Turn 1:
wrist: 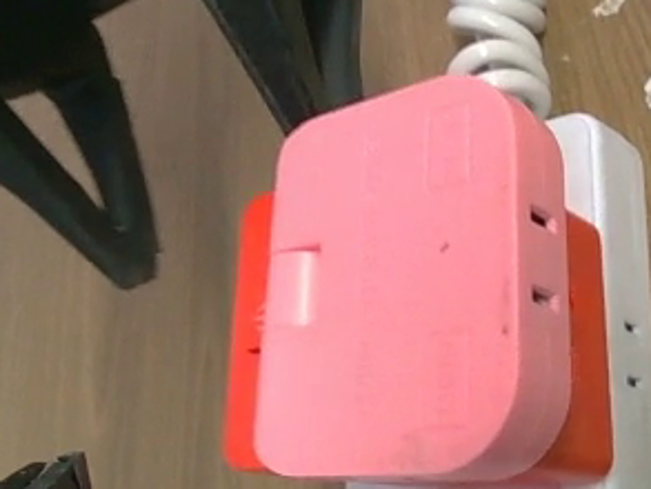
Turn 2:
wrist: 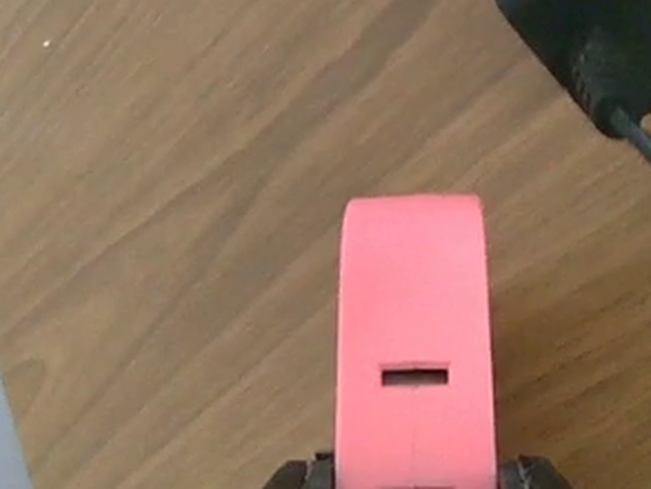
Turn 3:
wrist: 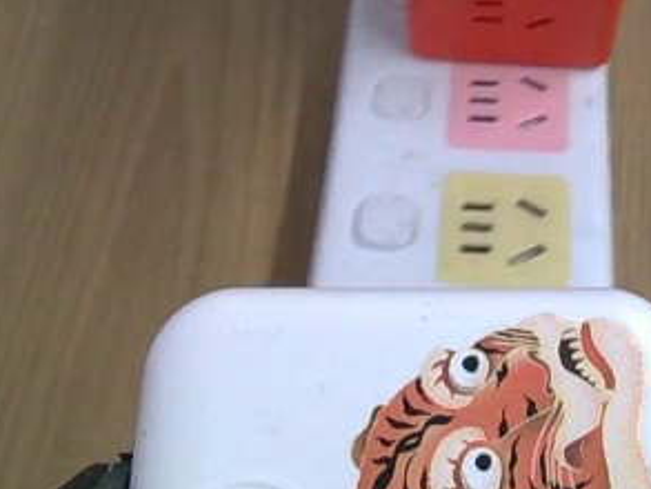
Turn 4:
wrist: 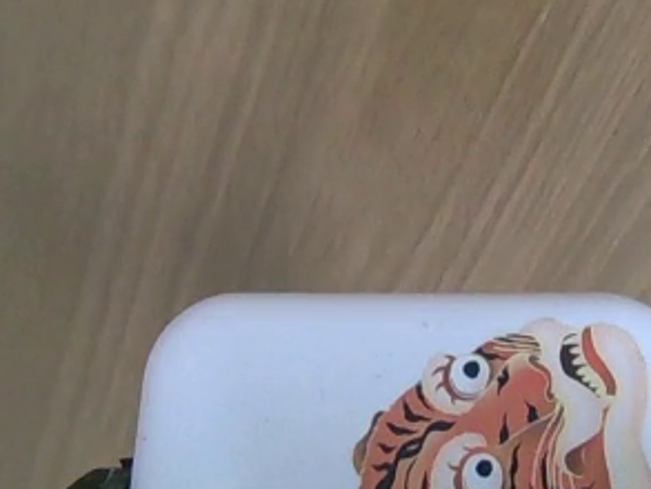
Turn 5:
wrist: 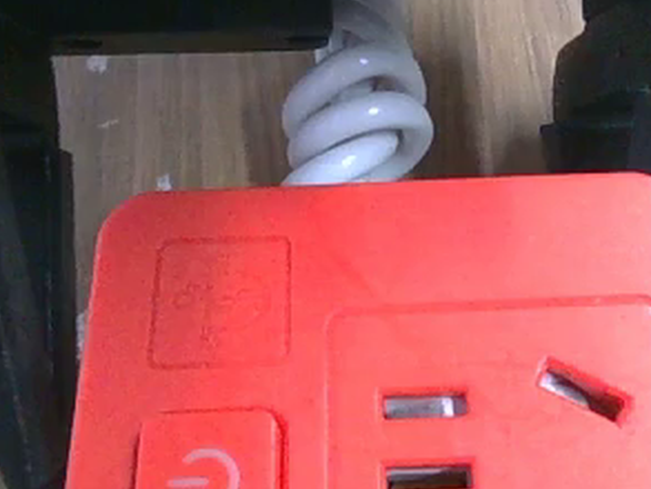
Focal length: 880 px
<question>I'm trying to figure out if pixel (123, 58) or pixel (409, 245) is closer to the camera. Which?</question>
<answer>Pixel (409, 245).</answer>
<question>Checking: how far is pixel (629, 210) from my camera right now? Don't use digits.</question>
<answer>Eight centimetres.</answer>
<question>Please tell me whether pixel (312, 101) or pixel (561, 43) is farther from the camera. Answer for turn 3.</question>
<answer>Pixel (312, 101).</answer>
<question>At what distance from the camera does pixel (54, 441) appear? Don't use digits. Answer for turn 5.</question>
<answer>Thirteen centimetres.</answer>
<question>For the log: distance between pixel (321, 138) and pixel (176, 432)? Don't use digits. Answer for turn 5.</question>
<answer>Eight centimetres.</answer>
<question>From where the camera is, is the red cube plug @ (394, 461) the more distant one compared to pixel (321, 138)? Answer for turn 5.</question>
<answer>No.</answer>
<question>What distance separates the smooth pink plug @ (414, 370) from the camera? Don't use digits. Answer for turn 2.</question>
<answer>Nine centimetres.</answer>
